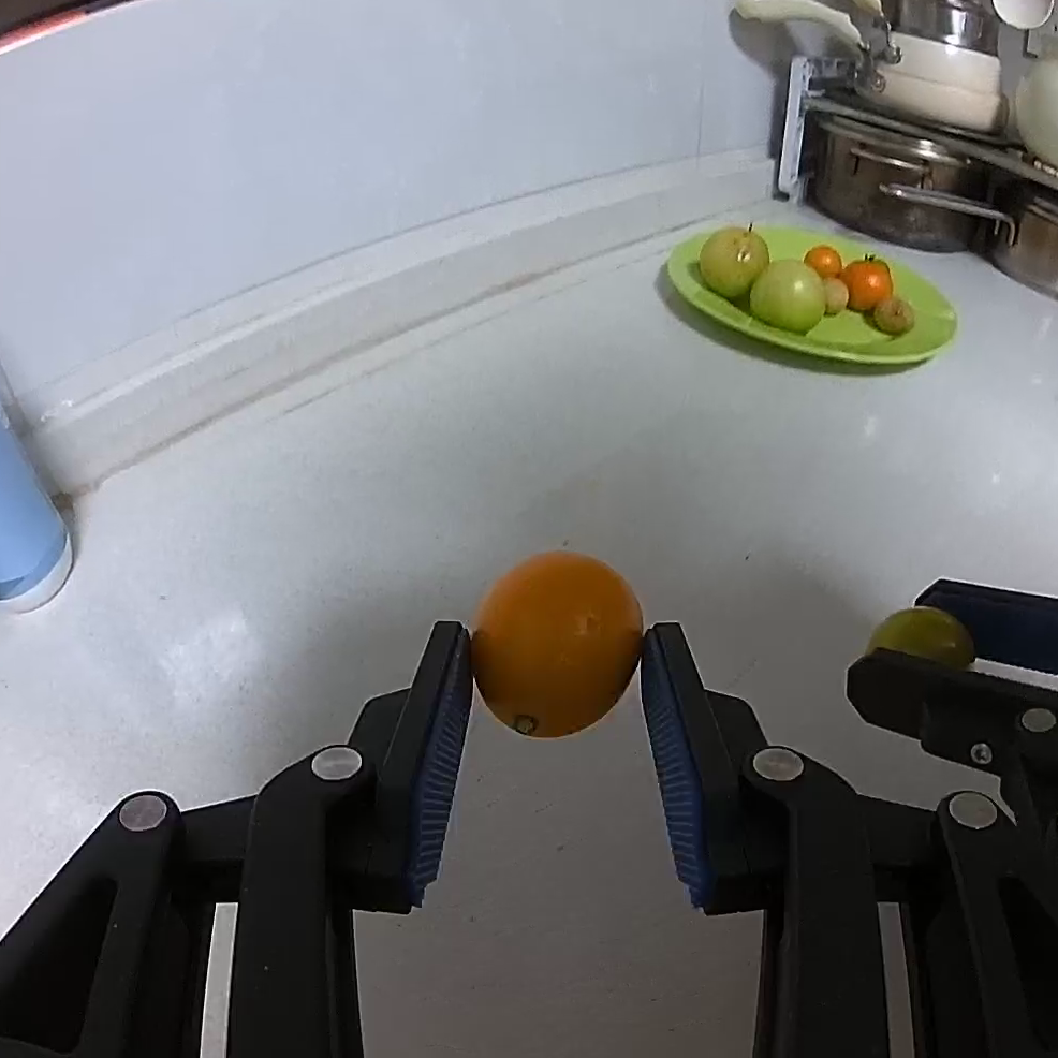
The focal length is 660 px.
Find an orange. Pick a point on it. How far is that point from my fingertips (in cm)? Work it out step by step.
Where the fingertips would meet: at (555, 645), depth: about 13.1 cm
Orange: at (560, 623), depth: about 11.3 cm
Ahead = object depth - fingertip depth = 11.3 - 13.1 = -1.8 cm
Right of the fingertips: about 0.1 cm
Down from the fingertips: about -0.9 cm
Straight-line distance = sqrt(ahead^2 + right^2 + down^2) = sqrt((-1.8)^2 + 0.1^2 + (-0.9)^2) = 2.0 cm
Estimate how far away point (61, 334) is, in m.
0.278
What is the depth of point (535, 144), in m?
0.444
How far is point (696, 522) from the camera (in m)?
0.292
